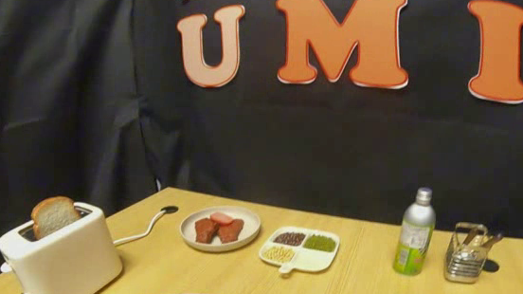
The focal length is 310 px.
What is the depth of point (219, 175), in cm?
112.2
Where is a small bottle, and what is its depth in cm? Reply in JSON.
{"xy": [418, 216], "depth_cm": 50.1}
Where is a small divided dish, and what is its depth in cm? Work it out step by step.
Position in the image: (287, 252)
Endpoints: (259, 250), (337, 250)
Apparent span = 337 - 259 = 78 px
Real span ~ 16.6 cm
Depth = focal length * real span / apparent span = 310 * 16.6 / 78 = 66.0 cm
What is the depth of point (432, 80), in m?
0.655
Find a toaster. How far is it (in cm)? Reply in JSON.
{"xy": [64, 264], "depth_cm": 39.7}
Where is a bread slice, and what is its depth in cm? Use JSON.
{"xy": [56, 214], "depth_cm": 40.9}
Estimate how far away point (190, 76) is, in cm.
100.1
